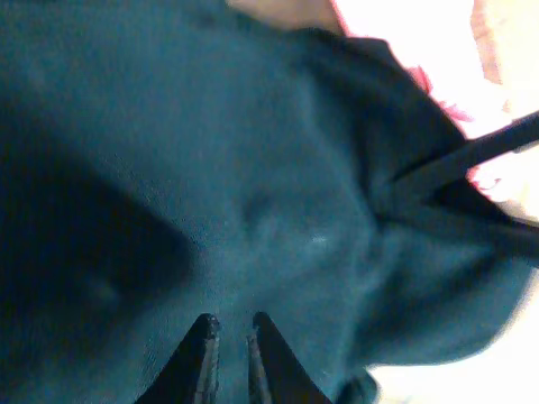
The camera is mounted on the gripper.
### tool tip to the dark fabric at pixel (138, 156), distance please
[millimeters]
~103 mm

